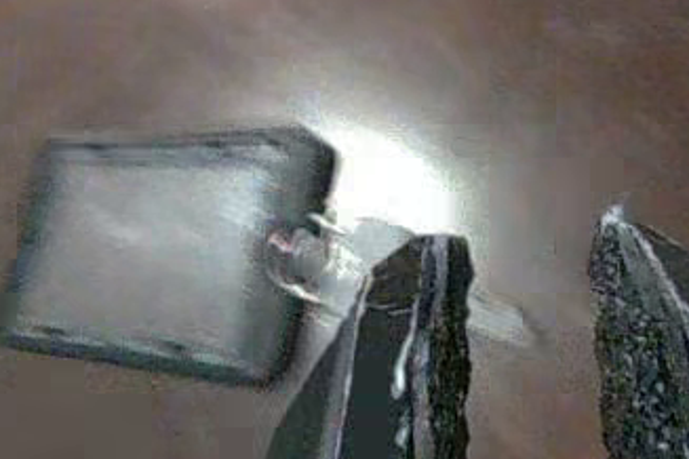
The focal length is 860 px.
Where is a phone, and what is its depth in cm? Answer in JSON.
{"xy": [159, 251], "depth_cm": 24.6}
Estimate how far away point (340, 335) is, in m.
0.09
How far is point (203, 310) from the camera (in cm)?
23.1
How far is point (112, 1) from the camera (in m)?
0.30
